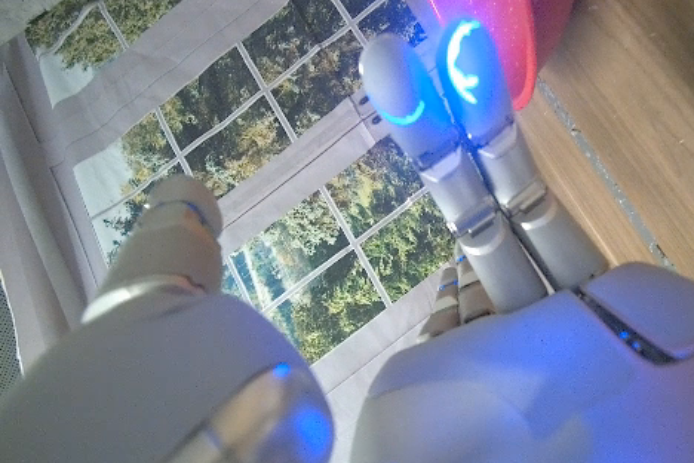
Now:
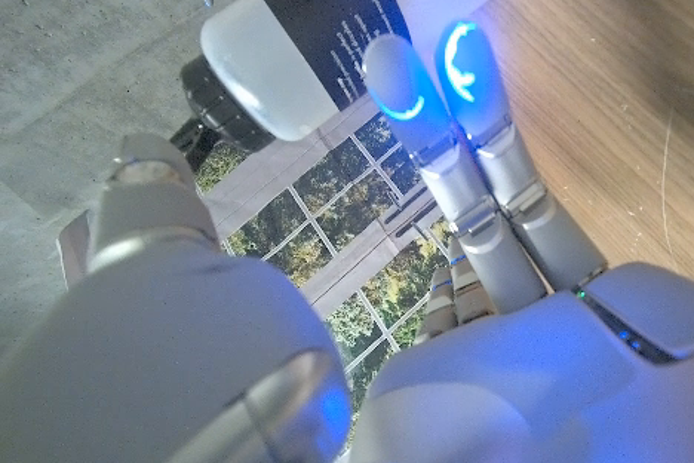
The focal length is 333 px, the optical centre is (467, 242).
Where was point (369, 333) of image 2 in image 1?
[333, 241]
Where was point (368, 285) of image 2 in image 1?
[334, 182]
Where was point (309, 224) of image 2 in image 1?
[262, 97]
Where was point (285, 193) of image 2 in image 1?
[233, 53]
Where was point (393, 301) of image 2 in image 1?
[364, 206]
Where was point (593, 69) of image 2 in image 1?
out of view
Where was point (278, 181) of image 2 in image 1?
[223, 36]
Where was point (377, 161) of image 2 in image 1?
[354, 18]
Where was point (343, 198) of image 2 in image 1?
[307, 65]
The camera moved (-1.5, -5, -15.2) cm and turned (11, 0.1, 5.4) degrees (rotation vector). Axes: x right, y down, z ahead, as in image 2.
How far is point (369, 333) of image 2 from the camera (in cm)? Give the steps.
In image 1: (333, 241)
Lens distortion: small, but non-square pixels can throw off triangulation
Estimated depth ~ 70.0 cm
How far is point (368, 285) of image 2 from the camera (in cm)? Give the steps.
In image 1: (334, 182)
Lens distortion: small
Corrected for the turn = (334, 182) rotated by (-11, -0.1, -5.4) degrees = (333, 259)
Parallax in x = 333 - 368 = -35 px
Pixels from centre = 333 - 467 = -134 px
Depth = (focal length * move right - pixels from centre * move ahead) / parallax = (333 * (-1.5) - (-134) * (-15.2)) / (-35) = (-499.5 - 2036.8) / (-35) = -2536.3 / (-35) = 72.5 cm
